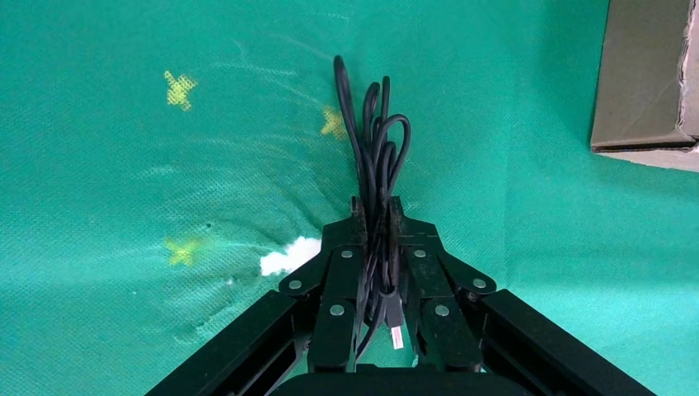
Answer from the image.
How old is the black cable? The photograph cannot show its age.
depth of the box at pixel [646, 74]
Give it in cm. Depth: 17.5 centimetres.
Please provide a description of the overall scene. A black gripper holds a bundled black cable above a green fabric surface marked with small yellow star-like shapes and a white patch. Part of a brown cardboard object is visible in the upper right corner.
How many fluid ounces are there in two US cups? 16 US fluid ounces.
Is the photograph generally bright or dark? Generally bright.
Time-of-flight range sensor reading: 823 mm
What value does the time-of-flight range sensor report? The time-of-flight range sensor reports 823 mm.
